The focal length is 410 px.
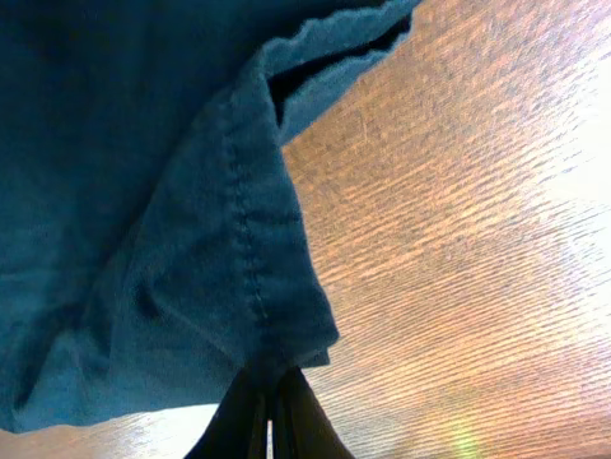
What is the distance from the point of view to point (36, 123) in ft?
0.50

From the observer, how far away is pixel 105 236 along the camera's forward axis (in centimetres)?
17.0

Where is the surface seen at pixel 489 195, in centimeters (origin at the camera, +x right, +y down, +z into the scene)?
(6.1, -1.1, 14.4)

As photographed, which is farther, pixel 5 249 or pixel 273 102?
pixel 5 249

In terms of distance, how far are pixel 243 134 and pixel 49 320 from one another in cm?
14.5

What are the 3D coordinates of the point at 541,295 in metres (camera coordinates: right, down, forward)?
(0.084, 0.023, 0.155)

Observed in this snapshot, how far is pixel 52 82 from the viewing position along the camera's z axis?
0.15 meters

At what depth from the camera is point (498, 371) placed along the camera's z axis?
17.2cm

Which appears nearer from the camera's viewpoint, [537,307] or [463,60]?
[463,60]

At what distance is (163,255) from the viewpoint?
0.488 feet

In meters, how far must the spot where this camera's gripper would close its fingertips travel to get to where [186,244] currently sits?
0.07

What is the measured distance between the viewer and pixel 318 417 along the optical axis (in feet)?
0.22

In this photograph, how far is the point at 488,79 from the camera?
0.13 meters

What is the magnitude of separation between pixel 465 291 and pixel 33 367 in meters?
0.21

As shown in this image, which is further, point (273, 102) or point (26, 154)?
point (26, 154)

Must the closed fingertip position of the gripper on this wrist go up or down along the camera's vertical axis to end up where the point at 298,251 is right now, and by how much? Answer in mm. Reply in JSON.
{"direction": "up", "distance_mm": 28}

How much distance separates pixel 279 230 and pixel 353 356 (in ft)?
0.28

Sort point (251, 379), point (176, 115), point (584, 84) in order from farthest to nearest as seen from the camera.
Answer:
1. point (176, 115)
2. point (584, 84)
3. point (251, 379)

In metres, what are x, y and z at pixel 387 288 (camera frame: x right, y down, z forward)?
(0.032, 0.023, 0.167)

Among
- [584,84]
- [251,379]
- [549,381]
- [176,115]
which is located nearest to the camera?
[251,379]

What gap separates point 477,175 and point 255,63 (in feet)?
0.27

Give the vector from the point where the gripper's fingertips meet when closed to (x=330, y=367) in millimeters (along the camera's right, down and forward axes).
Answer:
(20, 29, 96)

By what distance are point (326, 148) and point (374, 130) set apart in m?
0.02

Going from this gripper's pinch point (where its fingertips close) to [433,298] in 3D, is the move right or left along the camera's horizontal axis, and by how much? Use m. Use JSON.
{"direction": "right", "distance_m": 0.058}

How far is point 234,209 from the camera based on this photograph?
12.9 cm

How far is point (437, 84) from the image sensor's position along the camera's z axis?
133 millimetres

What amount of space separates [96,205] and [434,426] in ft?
0.58
